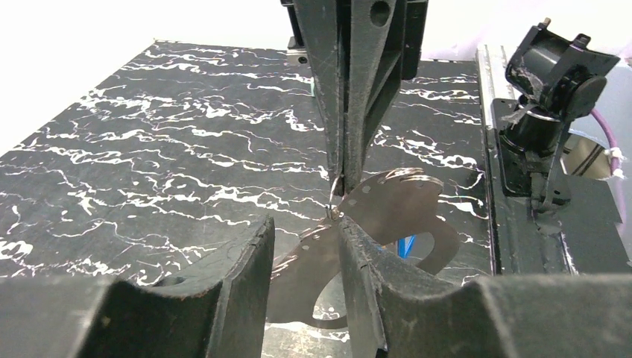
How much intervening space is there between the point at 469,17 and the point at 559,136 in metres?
0.33

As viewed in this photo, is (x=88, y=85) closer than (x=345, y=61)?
No

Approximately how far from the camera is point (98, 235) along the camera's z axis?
380mm

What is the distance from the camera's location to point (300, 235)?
1.187 ft

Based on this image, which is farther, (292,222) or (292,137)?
(292,137)

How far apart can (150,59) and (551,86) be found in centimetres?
72.0

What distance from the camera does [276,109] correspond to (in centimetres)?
53.4

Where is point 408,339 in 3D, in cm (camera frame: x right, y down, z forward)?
(1.7, 2.7, 5.4)

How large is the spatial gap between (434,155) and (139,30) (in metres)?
0.70

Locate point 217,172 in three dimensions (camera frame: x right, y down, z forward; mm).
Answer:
(-126, -13, 440)

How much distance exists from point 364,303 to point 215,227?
0.32 m

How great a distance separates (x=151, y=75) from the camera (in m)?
0.65

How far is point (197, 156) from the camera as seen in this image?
46.5 cm

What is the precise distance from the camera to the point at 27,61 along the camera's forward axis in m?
0.53

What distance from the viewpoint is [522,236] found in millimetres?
344

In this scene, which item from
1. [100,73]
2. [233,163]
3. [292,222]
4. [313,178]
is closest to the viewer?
[292,222]

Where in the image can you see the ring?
[333, 191]

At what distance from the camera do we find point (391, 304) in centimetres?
5.6
